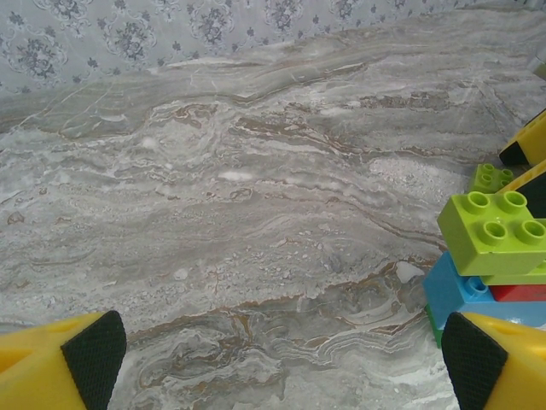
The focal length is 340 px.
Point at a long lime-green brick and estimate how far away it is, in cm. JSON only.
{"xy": [493, 237], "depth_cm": 13.1}
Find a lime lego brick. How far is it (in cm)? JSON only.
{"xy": [488, 179], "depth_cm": 30.5}
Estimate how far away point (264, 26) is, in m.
0.516
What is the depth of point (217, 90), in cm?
43.6
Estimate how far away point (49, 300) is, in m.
0.248
